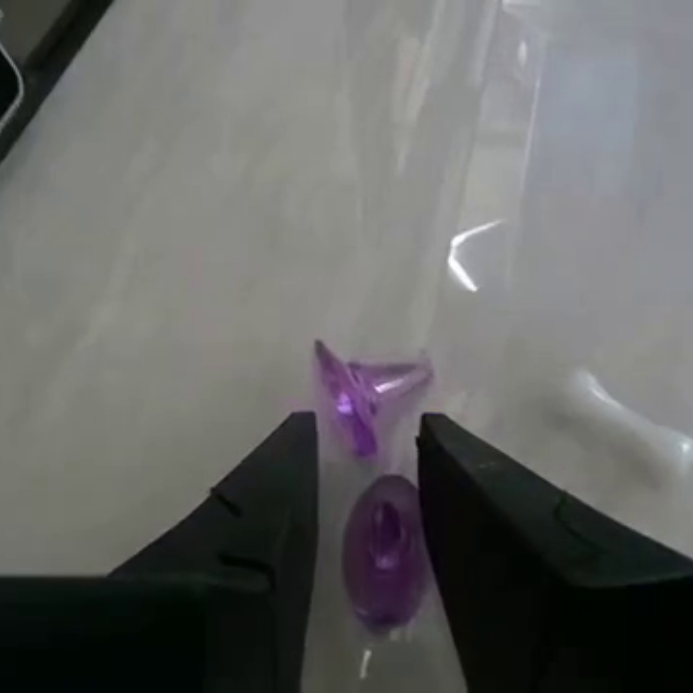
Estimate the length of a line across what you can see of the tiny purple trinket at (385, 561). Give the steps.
Real span ≈ 2.5 cm
Endpoints: (385, 476), (385, 630)
Span in pixels = 630 − 476 = 154 px
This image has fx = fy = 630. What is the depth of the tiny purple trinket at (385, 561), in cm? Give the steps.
Depth = focal length × real span / span in pixels = 630 × 2.5 / 154 = 10.2 cm
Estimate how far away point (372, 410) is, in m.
0.118
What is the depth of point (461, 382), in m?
0.121
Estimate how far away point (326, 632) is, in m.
0.100
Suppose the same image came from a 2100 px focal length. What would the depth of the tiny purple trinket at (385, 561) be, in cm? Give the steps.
Depth = focal length × real span / span in pixels = 2100 × 2.5 / 154 = 34.1 cm
